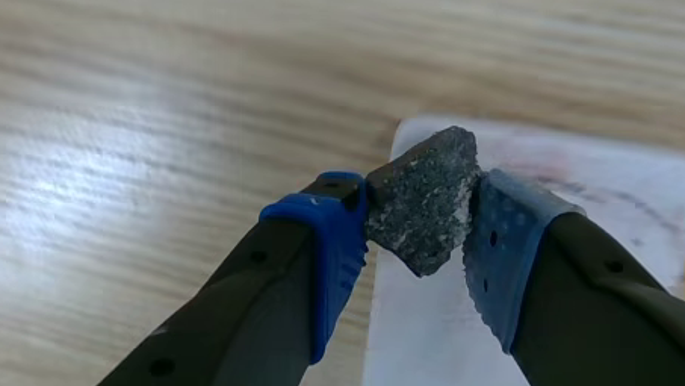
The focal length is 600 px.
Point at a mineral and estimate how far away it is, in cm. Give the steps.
Position in the image: (425, 194)
Endpoints: (403, 260), (432, 135)
Apparent size = √((432 − 403)² + (260 − 135)²) = 128 px
True size ≈ 2.9 cm
Depth = focal length × true size / apparent size = 600 × 2.9 / 128 = 13.6 cm
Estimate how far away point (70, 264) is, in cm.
17.6
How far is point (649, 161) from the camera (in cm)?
12.5
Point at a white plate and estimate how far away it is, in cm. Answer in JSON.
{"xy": [443, 376], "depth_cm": 15.1}
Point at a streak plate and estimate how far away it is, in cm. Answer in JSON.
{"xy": [602, 209], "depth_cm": 13.2}
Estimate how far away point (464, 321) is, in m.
0.142
